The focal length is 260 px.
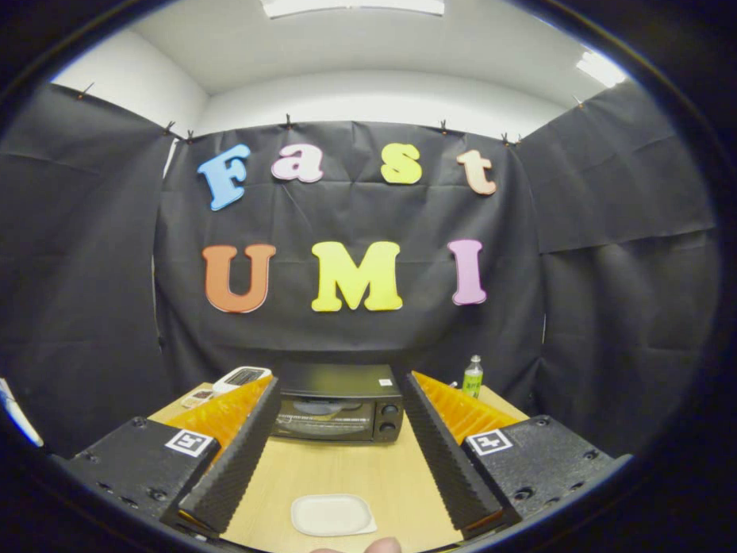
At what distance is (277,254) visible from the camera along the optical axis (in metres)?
0.984

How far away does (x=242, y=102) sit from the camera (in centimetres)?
114.9

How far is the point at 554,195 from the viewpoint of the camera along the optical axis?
957 mm

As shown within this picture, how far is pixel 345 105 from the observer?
117.1 cm

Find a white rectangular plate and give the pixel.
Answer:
(333, 515)

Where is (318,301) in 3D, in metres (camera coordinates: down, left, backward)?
(0.110, 0.188, -0.966)

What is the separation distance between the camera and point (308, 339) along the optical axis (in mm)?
924

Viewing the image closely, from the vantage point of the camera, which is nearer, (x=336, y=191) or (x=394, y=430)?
(x=394, y=430)

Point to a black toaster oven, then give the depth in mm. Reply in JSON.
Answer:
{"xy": [337, 405], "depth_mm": 497}

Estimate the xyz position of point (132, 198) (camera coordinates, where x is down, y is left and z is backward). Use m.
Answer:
(-0.408, 1.003, -0.722)

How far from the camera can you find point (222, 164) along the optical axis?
101.7 cm

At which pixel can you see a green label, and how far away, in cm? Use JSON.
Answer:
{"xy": [473, 381], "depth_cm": 68.5}

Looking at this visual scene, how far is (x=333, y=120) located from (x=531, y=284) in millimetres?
1330

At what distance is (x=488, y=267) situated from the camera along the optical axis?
3.438 feet

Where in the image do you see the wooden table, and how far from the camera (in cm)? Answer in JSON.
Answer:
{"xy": [345, 472], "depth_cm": 40.6}

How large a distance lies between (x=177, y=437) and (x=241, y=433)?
0.028 m

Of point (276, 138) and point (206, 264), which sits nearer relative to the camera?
point (206, 264)

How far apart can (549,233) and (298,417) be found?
4.286 ft

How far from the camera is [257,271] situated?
3.134ft

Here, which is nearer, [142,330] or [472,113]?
[142,330]

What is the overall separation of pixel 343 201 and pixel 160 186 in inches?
36.04
